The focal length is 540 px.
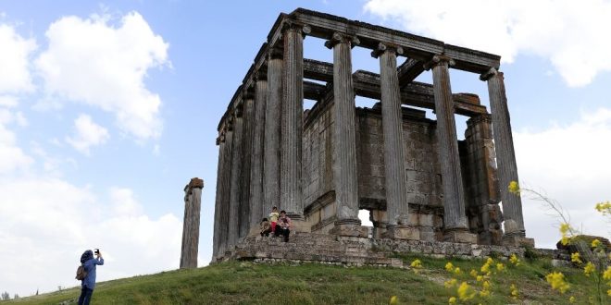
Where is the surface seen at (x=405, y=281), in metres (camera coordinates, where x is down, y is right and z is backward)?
(3.44, 2.65, -14.41)

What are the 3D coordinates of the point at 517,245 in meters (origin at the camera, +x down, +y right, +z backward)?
(3.83, 8.74, -22.28)

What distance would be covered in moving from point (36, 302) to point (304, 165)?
707 inches

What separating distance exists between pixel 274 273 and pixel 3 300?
9.56 meters

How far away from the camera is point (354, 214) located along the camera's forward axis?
785 inches

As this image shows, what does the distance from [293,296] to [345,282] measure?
7.06 feet

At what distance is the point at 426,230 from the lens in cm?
2706

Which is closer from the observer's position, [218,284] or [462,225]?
[218,284]

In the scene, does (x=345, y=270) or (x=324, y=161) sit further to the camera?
(x=324, y=161)

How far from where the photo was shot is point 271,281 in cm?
1324

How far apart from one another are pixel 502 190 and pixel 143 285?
1667 centimetres

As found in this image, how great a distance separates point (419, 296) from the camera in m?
12.8

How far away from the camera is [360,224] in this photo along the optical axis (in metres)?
19.8

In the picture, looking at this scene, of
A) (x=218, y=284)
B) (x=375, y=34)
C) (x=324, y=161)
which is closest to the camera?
(x=218, y=284)

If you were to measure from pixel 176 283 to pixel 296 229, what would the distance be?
657 centimetres

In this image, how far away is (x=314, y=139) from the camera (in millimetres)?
29844

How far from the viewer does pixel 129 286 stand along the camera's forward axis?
13.5 m

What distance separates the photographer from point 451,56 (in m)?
25.2

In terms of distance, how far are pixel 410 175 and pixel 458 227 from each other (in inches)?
249

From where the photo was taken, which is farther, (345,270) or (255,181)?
(255,181)

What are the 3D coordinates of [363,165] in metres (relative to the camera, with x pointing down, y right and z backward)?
(0.67, 2.88, -26.97)

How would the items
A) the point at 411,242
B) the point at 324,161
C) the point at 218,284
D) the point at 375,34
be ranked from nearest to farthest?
the point at 218,284, the point at 411,242, the point at 375,34, the point at 324,161

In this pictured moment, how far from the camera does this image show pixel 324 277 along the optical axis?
14.2 m
